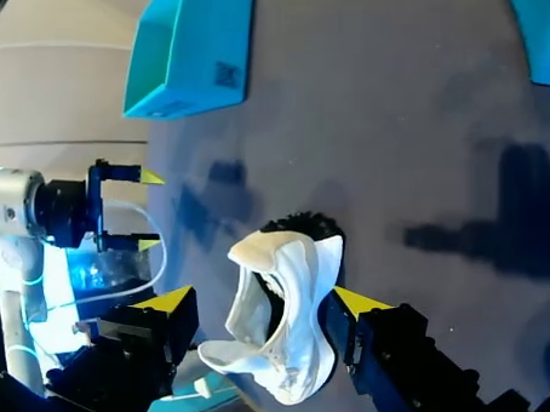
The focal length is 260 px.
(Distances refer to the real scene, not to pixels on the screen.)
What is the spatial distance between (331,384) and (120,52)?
76.43 inches

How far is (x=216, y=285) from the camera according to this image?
20.62 inches

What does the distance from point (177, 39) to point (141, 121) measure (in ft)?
5.252

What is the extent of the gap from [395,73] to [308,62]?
4.96 inches

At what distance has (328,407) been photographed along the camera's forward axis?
1.036 ft

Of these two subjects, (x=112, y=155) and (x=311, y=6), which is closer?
(x=311, y=6)

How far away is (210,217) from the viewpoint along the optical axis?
0.514 meters

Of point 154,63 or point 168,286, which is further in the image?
point 168,286

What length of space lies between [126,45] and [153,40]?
1.124 m

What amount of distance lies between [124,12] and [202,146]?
1.683 metres

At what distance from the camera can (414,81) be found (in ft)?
0.679

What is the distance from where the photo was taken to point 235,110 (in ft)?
1.384

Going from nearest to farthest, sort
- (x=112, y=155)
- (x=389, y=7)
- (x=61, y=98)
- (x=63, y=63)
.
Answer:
(x=389, y=7) < (x=63, y=63) < (x=61, y=98) < (x=112, y=155)

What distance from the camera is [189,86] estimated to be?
0.329 m

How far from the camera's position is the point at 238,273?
1.503ft

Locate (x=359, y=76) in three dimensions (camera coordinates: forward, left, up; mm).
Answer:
(252, -97, 145)

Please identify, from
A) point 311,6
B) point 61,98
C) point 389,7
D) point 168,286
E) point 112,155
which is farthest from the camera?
point 112,155

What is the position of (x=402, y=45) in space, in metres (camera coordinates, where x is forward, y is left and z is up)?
(0.206, -0.138, 0.167)

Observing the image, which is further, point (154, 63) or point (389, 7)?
point (154, 63)

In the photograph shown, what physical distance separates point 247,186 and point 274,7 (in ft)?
1.014

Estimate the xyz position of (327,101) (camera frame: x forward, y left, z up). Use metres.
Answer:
(0.288, -0.065, 0.127)

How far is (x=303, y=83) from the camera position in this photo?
0.310m

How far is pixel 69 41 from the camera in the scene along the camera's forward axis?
3.126ft
